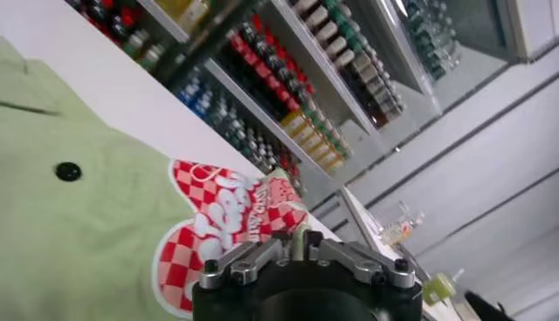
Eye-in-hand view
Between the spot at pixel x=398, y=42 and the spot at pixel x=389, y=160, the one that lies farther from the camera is the spot at pixel x=389, y=160.
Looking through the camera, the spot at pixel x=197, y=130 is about 0.46m away.
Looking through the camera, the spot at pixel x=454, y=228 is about 3.09m away.
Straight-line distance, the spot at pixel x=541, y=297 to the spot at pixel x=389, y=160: 3.34m.
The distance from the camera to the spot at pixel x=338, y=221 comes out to 2.76m.
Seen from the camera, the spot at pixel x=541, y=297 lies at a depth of 3.83m.
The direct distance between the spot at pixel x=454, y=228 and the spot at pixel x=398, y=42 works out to 2.52m.
